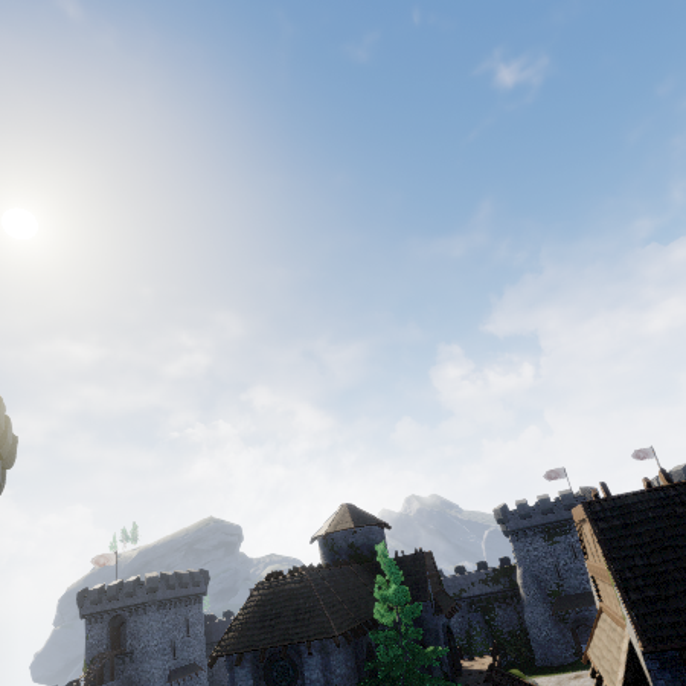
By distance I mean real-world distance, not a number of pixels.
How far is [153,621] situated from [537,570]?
146 ft

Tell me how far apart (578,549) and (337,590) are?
3765 cm

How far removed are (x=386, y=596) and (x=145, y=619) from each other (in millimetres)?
43011

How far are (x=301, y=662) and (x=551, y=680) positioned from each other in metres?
32.6

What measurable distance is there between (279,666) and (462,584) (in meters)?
40.1

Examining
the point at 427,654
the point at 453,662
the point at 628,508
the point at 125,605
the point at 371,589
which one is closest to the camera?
the point at 628,508

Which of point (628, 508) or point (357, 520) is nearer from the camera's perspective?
point (628, 508)

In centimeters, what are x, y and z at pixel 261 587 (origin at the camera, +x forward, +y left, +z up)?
(2632, 453, -1390)

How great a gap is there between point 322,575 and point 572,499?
3792 centimetres

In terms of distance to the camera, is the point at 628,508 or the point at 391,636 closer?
the point at 628,508

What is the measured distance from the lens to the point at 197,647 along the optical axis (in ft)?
195

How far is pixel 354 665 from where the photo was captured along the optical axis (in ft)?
80.1

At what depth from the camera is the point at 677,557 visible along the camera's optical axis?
34.4 ft

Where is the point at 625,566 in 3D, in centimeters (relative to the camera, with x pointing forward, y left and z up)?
(1075, -668, -531)

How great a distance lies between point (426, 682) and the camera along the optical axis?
2309 cm

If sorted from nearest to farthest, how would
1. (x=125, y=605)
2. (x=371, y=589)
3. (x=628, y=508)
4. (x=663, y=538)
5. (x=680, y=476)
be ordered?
1. (x=663, y=538)
2. (x=628, y=508)
3. (x=371, y=589)
4. (x=680, y=476)
5. (x=125, y=605)

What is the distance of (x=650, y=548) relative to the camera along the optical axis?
35.6 feet

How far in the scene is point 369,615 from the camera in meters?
27.7

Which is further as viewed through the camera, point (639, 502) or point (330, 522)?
point (330, 522)

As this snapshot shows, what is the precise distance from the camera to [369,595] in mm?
30506

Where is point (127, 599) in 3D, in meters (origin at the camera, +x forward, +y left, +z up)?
(55.90, 25.37, -30.72)

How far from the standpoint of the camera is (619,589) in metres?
10.4

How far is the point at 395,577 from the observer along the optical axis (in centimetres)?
2574
